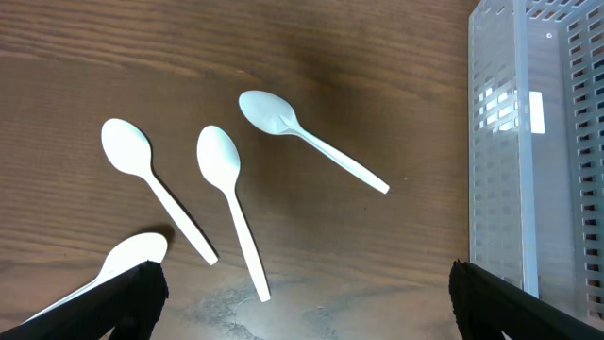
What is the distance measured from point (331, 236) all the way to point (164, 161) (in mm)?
170

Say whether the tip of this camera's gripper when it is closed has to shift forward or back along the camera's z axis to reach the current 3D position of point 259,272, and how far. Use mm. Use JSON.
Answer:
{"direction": "forward", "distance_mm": 178}

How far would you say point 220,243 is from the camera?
0.907ft

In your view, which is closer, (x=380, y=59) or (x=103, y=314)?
(x=103, y=314)

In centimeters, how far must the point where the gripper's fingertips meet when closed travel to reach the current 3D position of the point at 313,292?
19.5

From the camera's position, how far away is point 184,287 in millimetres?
268

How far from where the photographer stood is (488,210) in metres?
0.264

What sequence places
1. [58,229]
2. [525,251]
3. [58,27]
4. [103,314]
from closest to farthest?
[103,314], [525,251], [58,229], [58,27]

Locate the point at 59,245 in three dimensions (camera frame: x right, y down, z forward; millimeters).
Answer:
(-216, 66, 268)

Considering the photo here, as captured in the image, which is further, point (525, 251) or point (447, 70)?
point (447, 70)

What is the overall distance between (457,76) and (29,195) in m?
0.427

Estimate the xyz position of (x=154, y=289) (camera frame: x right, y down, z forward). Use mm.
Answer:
(-44, 35, 90)

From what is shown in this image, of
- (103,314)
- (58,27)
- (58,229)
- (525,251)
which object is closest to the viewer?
(103,314)

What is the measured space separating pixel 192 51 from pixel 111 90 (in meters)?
0.086

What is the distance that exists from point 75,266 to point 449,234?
0.340 metres

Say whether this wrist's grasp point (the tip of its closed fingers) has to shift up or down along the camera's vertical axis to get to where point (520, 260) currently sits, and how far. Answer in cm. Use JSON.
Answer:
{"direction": "down", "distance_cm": 2.9}

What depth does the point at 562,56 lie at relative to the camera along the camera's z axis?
321 mm

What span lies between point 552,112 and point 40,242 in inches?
19.90

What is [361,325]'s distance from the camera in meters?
0.272

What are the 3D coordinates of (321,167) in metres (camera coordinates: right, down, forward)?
(0.016, -0.003, 0.293)

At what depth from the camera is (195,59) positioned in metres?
0.304

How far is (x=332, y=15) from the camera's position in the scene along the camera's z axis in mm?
321

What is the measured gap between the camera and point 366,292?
0.909 ft

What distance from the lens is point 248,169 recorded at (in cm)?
28.9

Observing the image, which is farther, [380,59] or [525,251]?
[380,59]

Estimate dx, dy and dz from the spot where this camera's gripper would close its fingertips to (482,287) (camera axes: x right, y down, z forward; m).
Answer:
(0.047, -0.004, -0.017)

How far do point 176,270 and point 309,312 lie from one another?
0.406 ft
